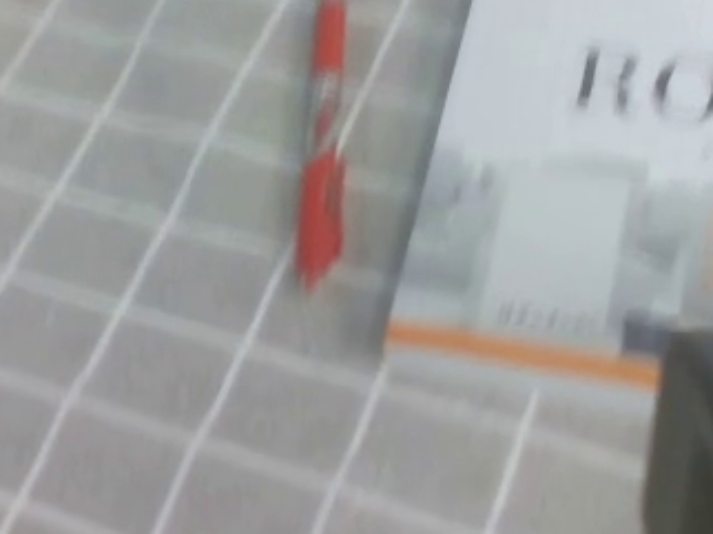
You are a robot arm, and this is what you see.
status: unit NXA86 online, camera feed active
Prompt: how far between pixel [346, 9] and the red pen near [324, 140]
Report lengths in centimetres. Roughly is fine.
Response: around 7 centimeters

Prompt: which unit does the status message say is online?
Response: unit NXA86

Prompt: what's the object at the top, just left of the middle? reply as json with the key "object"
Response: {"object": "red pen"}

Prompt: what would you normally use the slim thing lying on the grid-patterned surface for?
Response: it's normally used for writing or drawing.

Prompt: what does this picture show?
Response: a blurry view of a red pen and a white book or booklet with an orange stripe on a grey checked surface, with part of a dark object at the right edge.

